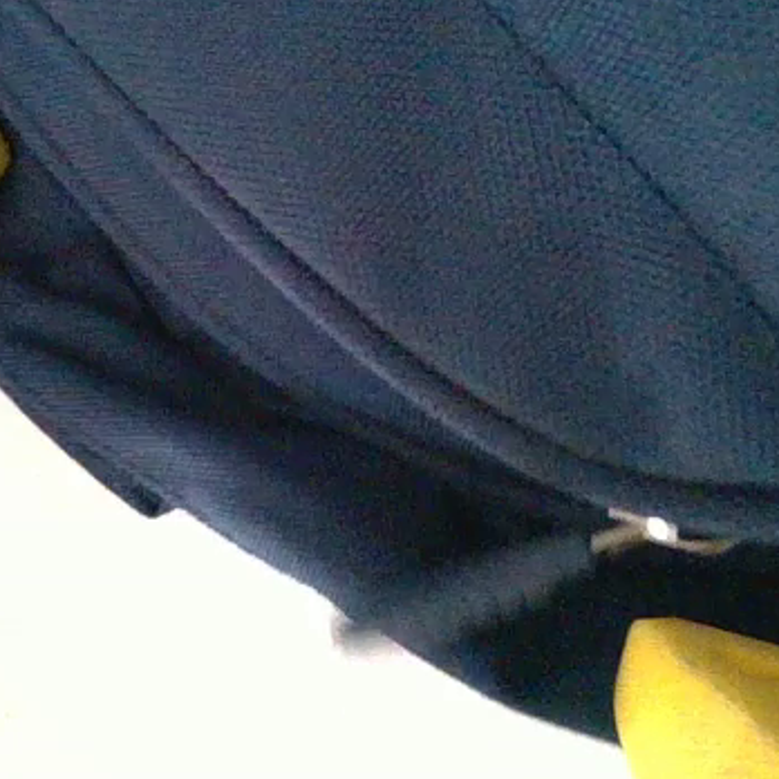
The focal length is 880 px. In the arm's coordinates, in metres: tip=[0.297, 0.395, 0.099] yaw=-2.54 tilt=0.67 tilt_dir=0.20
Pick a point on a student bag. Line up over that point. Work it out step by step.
Student bag: pixel (453, 142)
Spot straight below the gripper: (416, 552)
Offset right in the image ~ 0.012 m
Offset up in the image ~ 0.054 m
Image right, in the arm's axes = (cos(yaw), sin(yaw)) = (cos(-2.54), sin(-2.54)) = (-0.824, -0.566)
Image up, in the arm's axes = (-sin(yaw), cos(yaw)) = (0.566, -0.824)
Move = offset right * image right + offset up * image up = 0.012 * (-0.824, -0.566) + 0.054 * (0.566, -0.824) = (0.021, -0.051) m
Target = tip + move = (0.297, 0.395) + (0.021, -0.051) = (0.318, 0.344) m
Length of the move = sqrt(0.021**2 + (-0.051)**2) = 0.055 m
Lined up already (within 0.02 m)? 0.055 >= 0.02, so no
